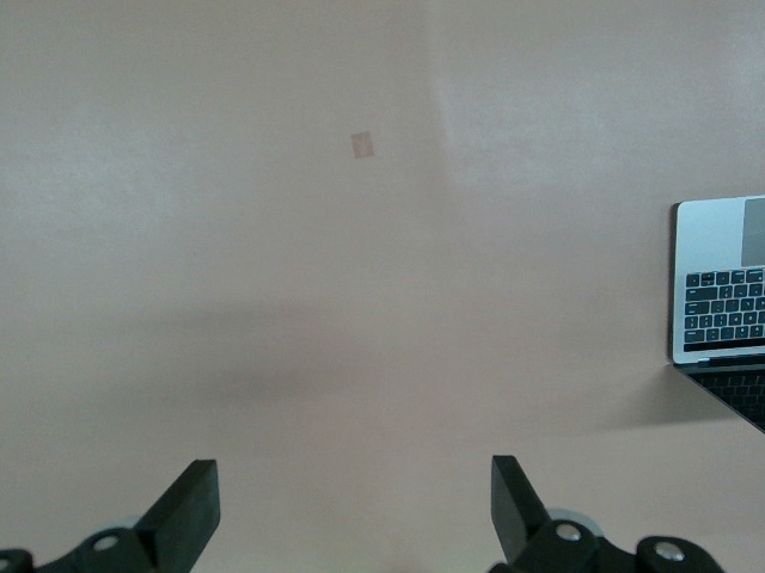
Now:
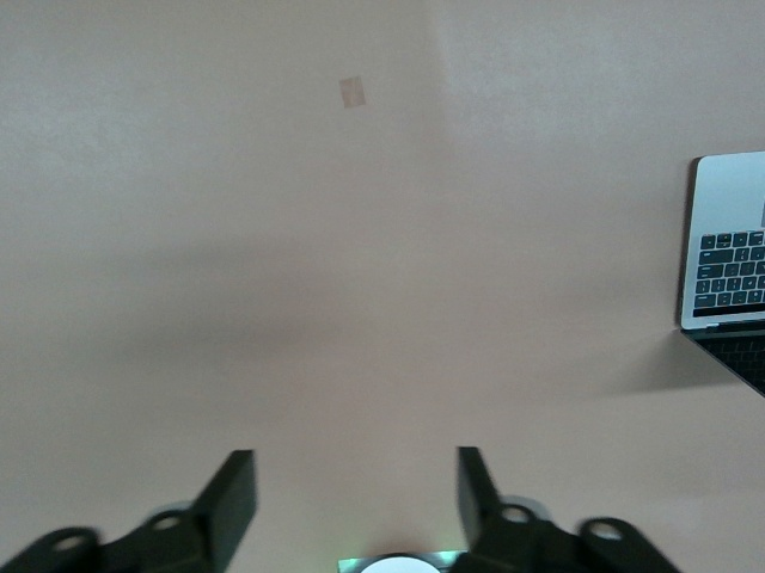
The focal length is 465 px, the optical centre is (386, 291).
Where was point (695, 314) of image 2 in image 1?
[685, 349]
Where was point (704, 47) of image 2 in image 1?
[675, 107]
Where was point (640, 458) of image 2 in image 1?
[642, 495]
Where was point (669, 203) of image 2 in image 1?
[654, 244]
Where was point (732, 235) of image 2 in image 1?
[714, 274]
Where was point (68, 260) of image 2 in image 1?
[97, 294]
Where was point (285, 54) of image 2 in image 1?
[303, 112]
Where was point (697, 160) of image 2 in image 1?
[676, 205]
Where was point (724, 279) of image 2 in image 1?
[711, 316]
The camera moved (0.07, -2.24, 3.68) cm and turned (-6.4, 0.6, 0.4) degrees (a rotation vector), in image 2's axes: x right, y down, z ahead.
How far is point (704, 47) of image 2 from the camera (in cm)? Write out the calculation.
In image 1: (675, 107)
Lens distortion: small
Without the rotation = (675, 107) rotated by (6.4, -0.6, -0.4) degrees = (682, 43)
Parallax in x = 682 - 704 = -22 px
Pixels from centre = 682 - 386 = 296 px
Depth = (focal length * move right - pixels from centre * move ahead) / parallax = (465 * 0.07 - 296 * 3.68) / (-22) = (32.55 - 1089.28) / (-22) = -1056.73 / (-22) = 48.0 cm
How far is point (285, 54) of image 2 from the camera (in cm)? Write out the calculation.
In image 1: (303, 112)
Lens distortion: small
Without the rotation = (303, 112) rotated by (6.4, -0.6, -0.4) degrees = (292, 50)
Parallax in x = 292 - 285 = 7 px, too small to triangulate
Estimated depth ~ 47.7 cm
